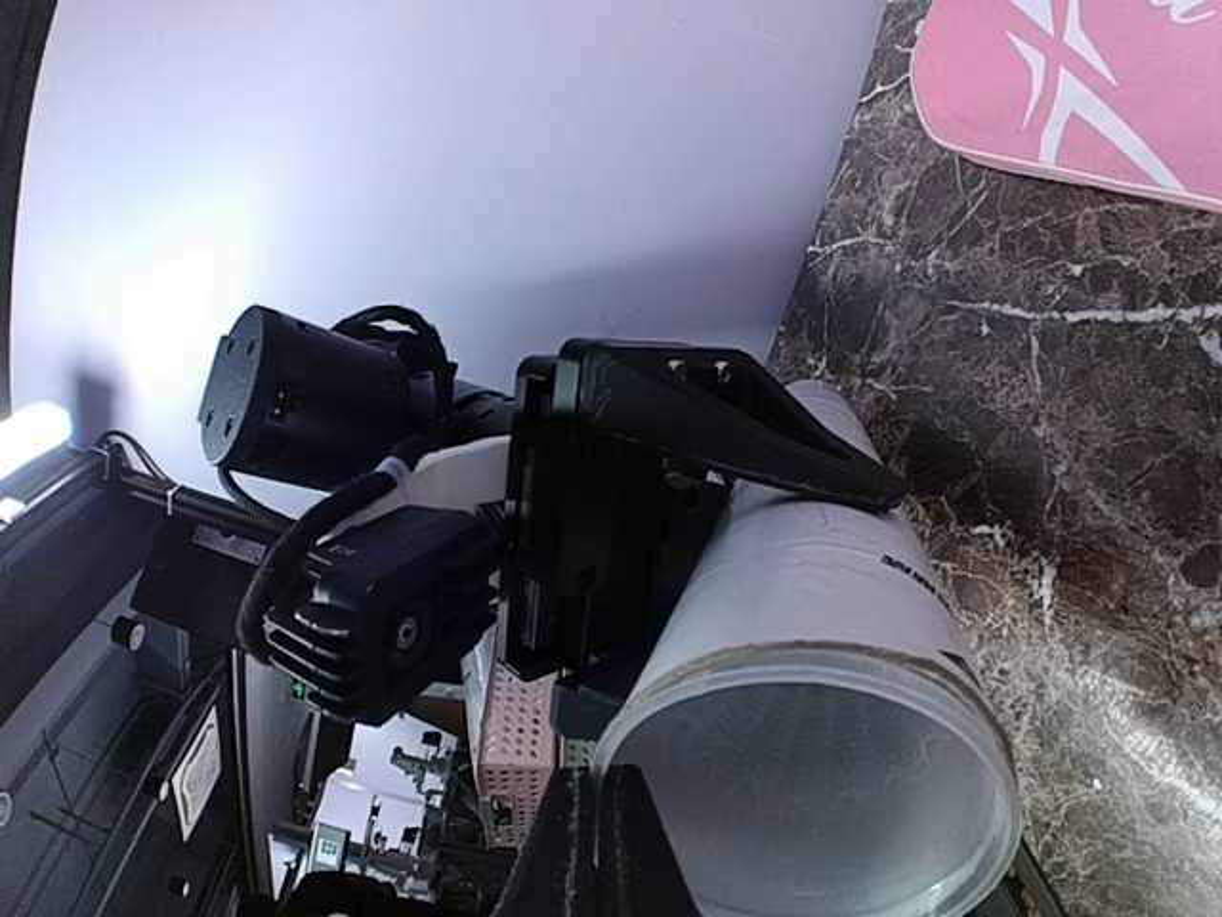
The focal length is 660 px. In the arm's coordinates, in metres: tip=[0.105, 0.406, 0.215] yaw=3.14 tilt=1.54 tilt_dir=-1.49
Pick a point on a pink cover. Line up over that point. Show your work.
Pink cover: pixel (1066, 90)
Going straight down, the gripper lands at: (822, 816)
Error right in the picture ≈ 0.212 m
Error up in the picture ≈ 0.262 m
Picture right, in the arm's axes = (cos(yaw), sin(yaw)) = (cos(3.14), sin(3.14)) = (-1.000, 0.002)
Picture up, in the arm's axes = (-sin(yaw), cos(yaw)) = (-0.002, -1.000)
Move = error right × picture right + error up × picture up = 0.212 × (-1.000, 0.002) + 0.262 × (-0.002, -1.000) = (-0.213, -0.262) m
Target = tip + move = (0.105, 0.406) + (-0.213, -0.262) = (-0.108, 0.144) m
Distance to move = √((-0.213)² + (-0.262)²) = 0.338 m
Lined up before moving (within 0.02 m)? 0.338 ≥ 0.02, so no
